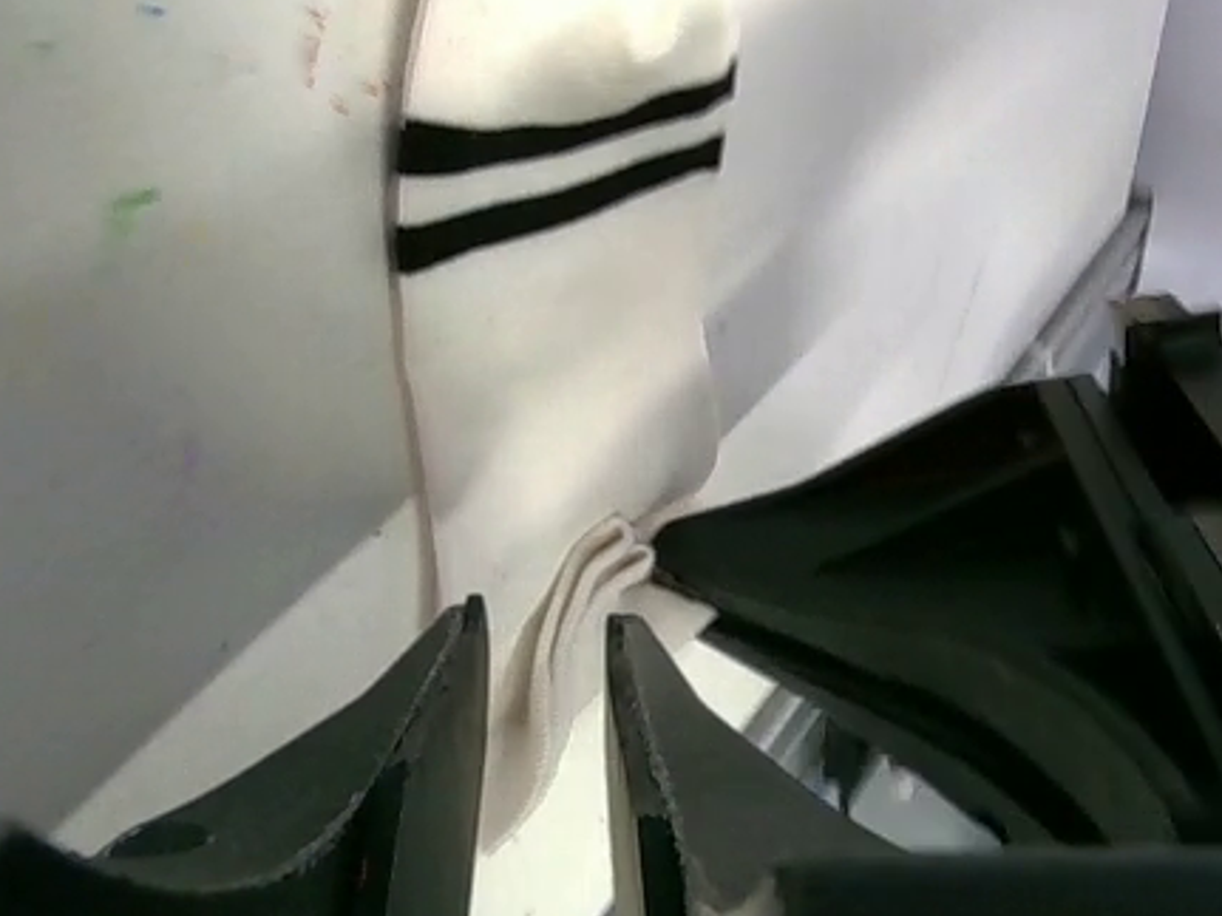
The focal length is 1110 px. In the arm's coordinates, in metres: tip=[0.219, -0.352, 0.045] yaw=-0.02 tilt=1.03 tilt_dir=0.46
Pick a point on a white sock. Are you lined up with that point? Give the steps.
White sock: pixel (576, 32)
Spot straight below the gripper: (357, 557)
Offset right in the picture ≈ 0.052 m
Offset up in the picture ≈ 0.071 m
Picture right, in the arm's axes = (cos(yaw), sin(yaw)) = (cos(-0.02), sin(-0.02)) = (1.000, -0.020)
Picture up, in the arm's axes = (-sin(yaw), cos(yaw)) = (0.020, 1.000)
Move = offset right × picture right + offset up × picture up = 0.052 × (1.000, -0.020) + 0.071 × (0.020, 1.000) = (0.053, 0.070) m
Goal = tip + move = (0.219, -0.352) + (0.053, 0.070) = (0.272, -0.282) m
Distance to move = √(0.053² + 0.070²) = 0.088 m
Lined up (within 0.02 m)? 0.088 ≥ 0.02, so no
